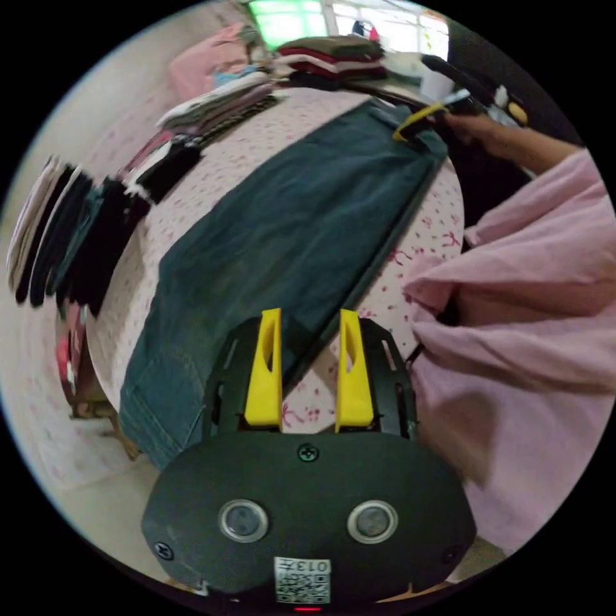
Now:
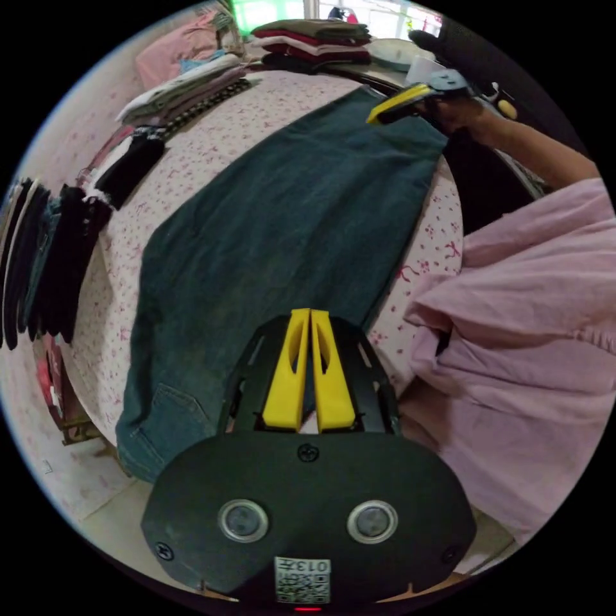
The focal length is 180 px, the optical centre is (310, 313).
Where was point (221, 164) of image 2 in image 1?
[247, 170]
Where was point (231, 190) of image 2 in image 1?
[249, 188]
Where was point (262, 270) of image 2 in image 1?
[264, 248]
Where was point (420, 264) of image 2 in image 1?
[415, 250]
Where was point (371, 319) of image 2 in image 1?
[357, 297]
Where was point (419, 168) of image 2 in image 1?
[418, 167]
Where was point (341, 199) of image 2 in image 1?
[337, 192]
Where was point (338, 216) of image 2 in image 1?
[333, 206]
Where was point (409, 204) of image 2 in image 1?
[401, 195]
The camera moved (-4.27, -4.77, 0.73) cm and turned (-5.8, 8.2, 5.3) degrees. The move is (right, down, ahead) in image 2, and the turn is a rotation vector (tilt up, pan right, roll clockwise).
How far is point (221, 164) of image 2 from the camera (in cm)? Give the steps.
Same point in image 1: (247, 170)
Lens distortion: too large to triangulate
Depth by eye ≈ 21.6 cm
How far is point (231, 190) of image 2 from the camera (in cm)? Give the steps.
Same point in image 1: (249, 188)
Lens distortion: too large to triangulate
Depth by eye ≈ 19.0 cm
